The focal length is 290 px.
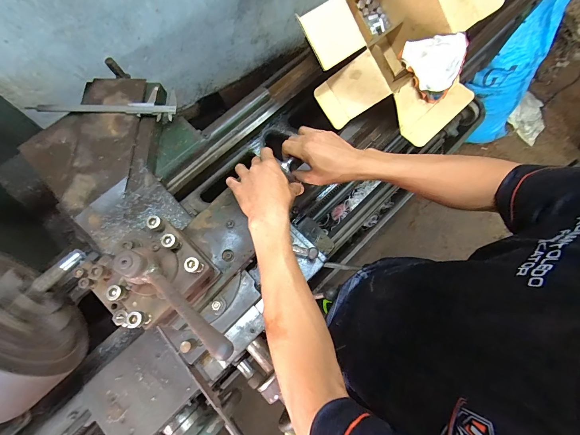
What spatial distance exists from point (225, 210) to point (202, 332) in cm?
27.1

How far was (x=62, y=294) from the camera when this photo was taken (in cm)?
54.9

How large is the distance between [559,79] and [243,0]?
6.310 ft

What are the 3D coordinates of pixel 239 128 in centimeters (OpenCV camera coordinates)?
(-11.8, -20.9, 68.9)

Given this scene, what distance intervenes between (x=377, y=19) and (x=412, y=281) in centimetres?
65.7

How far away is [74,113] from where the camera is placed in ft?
2.014

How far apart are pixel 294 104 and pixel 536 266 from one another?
61.2cm

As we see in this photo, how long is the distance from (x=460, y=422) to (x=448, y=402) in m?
0.023

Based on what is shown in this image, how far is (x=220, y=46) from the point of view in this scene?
4.839 feet

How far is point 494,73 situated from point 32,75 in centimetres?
183.1

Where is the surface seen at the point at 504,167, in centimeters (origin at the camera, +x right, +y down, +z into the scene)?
(31.0, -7.2, 42.4)

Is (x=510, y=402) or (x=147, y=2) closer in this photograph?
(x=510, y=402)

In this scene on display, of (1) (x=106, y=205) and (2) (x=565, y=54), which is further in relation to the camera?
(2) (x=565, y=54)

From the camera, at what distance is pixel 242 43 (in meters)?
1.547

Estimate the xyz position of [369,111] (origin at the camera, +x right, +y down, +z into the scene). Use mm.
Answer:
(179, -238, 657)

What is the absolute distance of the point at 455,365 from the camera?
10.30 inches

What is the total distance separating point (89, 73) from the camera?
124.6 centimetres

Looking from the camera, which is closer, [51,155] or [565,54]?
[51,155]

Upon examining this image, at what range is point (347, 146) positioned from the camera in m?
0.475

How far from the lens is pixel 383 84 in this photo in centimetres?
61.0

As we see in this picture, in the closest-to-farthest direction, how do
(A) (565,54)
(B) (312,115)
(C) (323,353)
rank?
(C) (323,353) < (B) (312,115) < (A) (565,54)

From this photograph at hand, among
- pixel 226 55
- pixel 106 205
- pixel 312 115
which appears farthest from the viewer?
pixel 226 55

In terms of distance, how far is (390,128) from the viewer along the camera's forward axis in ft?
2.350
